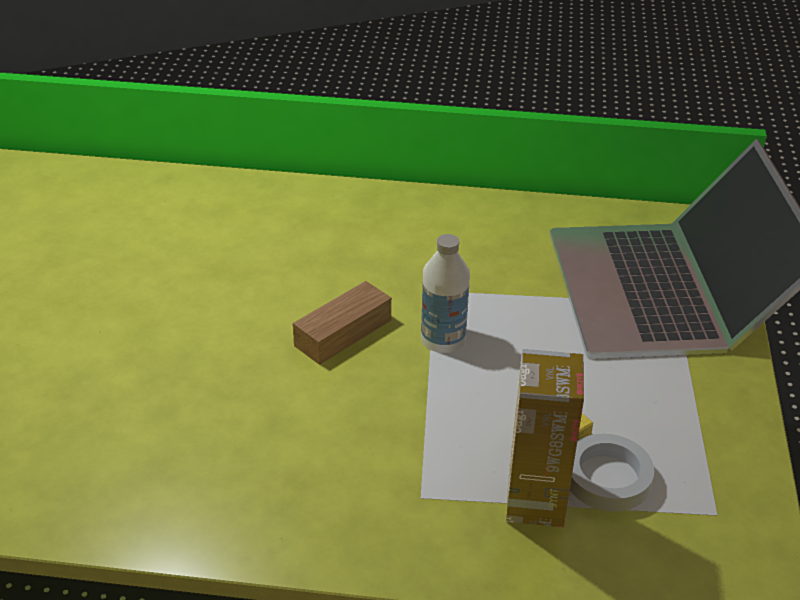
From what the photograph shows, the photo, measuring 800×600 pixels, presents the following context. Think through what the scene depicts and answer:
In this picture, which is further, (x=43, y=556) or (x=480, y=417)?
(x=480, y=417)

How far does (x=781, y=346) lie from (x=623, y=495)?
1469 millimetres

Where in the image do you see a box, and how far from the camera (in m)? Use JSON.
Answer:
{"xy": [545, 436], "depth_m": 1.292}

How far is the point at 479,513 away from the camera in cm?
140.1

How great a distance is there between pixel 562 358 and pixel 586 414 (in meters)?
0.259

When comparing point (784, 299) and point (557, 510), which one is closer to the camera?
point (557, 510)

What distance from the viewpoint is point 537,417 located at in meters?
1.275

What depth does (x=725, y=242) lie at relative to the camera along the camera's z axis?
1.726 meters

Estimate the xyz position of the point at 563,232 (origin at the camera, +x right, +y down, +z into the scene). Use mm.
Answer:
(260, -107, 1834)

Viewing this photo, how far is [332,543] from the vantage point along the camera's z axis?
136.2cm

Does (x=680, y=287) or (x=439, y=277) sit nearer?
(x=439, y=277)

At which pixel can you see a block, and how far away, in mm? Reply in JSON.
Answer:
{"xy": [342, 322], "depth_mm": 1609}

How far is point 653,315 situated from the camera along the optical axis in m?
1.677

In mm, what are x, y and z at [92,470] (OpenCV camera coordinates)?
(-385, 214, 1446)

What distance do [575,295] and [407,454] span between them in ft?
1.312

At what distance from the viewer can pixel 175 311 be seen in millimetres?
1689

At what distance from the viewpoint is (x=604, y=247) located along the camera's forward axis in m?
1.804

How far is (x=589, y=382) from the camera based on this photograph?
5.192 feet

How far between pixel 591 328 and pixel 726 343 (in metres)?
0.190
